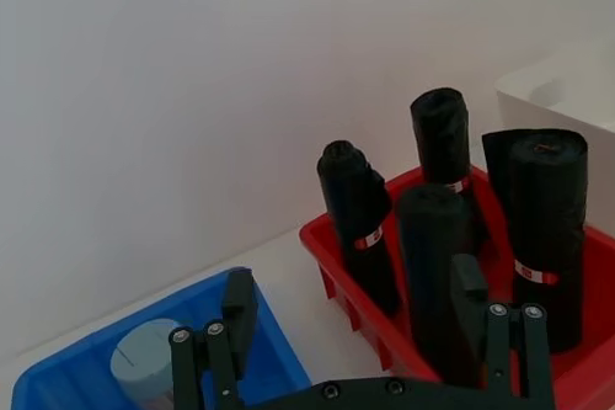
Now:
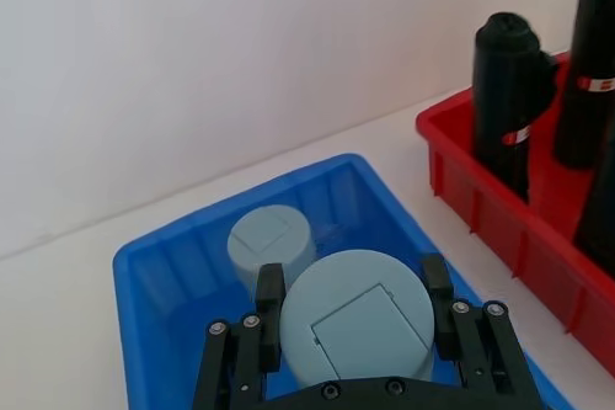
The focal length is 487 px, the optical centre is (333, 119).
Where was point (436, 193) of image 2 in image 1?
[329, 296]
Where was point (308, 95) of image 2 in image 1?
[218, 216]
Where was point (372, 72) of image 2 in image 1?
[276, 190]
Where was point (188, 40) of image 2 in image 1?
[102, 178]
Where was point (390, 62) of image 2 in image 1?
[293, 180]
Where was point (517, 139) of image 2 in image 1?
[367, 244]
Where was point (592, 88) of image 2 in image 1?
hidden
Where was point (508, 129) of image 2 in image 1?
[357, 236]
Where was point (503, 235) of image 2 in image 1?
[372, 331]
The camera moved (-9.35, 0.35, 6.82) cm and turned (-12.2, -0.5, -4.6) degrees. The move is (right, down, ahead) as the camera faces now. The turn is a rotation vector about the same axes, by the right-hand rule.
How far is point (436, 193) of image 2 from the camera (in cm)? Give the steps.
In image 1: (329, 296)
Lens distortion: small
With the camera's turn undone = (329, 296) rotated by (12.2, 0.5, 4.6) degrees = (324, 185)
Parallax in x = 324 - 436 = -112 px
Pixels from centre = 324 - 333 = -9 px
Depth = (focal length * move right - pixels from centre * move ahead) / parallax = (487 * (-9.35) - (-9) * 6.82) / (-112) = (-4553.45 - (-61.38)) / (-112) = -4492.07 / (-112) = 40.1 cm
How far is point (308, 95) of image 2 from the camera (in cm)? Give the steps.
In image 1: (218, 216)
Lens distortion: small
With the camera's turn undone = (218, 216) rotated by (12.2, 0.5, 4.6) degrees = (221, 102)
Parallax in x = 221 - 308 = -87 px
Pixels from centre = 221 - 333 = -112 px
Depth = (focal length * move right - pixels from centre * move ahead) / parallax = (487 * (-9.35) - (-112) * 6.82) / (-87) = (-4553.45 - (-763.84)) / (-87) = -3789.61 / (-87) = 43.6 cm
